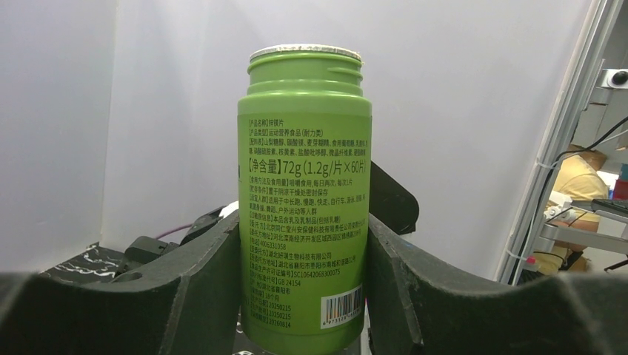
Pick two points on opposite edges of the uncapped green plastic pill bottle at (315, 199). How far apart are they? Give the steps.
Real span ≈ 4.6 cm
Opposite edges: (238, 199), (369, 200)
Apparent span = √((369 - 238)² + (200 - 199)²) = 131 px
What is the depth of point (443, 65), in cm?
68.6
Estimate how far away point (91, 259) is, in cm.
80.3
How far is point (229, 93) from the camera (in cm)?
77.3
